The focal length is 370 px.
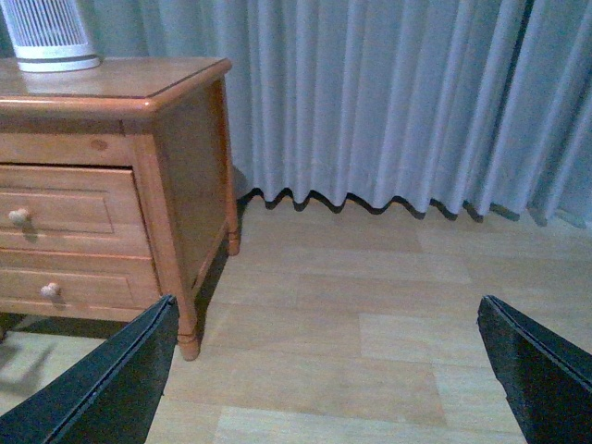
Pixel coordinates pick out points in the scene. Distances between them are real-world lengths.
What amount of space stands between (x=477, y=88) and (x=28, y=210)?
1.047 meters

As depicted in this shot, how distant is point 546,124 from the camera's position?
1006 mm

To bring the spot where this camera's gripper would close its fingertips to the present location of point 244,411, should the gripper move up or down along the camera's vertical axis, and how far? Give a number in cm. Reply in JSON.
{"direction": "down", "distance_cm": 29.4}

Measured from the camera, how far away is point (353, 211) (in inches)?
48.34

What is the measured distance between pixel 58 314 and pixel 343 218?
80.7cm

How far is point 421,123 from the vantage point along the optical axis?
3.471 feet

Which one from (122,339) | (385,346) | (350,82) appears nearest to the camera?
(122,339)

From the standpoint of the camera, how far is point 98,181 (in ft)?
1.697

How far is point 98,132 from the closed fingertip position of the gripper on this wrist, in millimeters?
485

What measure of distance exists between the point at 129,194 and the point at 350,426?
0.504 m

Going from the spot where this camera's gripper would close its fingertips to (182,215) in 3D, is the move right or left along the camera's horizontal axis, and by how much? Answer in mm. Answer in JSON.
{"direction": "left", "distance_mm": 189}

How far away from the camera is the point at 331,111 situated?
3.435 ft

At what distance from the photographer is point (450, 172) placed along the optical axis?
1.147m

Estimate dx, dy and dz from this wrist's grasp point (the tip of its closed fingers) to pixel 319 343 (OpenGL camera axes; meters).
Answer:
(0.040, -0.218, -0.656)

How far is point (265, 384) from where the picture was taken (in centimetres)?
67.3

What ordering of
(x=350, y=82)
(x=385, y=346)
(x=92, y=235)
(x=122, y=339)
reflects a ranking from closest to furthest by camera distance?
(x=122, y=339)
(x=92, y=235)
(x=385, y=346)
(x=350, y=82)

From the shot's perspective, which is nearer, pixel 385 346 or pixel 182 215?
pixel 182 215

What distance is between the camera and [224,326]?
2.596 feet

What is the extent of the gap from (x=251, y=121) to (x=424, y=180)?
55.6 cm

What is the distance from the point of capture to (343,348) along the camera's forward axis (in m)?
0.744

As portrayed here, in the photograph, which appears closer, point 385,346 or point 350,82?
point 385,346

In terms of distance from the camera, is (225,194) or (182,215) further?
(225,194)

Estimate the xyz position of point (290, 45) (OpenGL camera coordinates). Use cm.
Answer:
(-1.4, 47.2, -95.8)

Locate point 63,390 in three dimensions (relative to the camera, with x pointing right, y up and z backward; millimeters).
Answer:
(-42, -30, -66)

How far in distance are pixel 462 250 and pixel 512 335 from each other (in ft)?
3.422

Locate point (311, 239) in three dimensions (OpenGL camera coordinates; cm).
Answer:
(4.4, -3.7, -108.8)

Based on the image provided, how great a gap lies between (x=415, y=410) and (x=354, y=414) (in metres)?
0.106
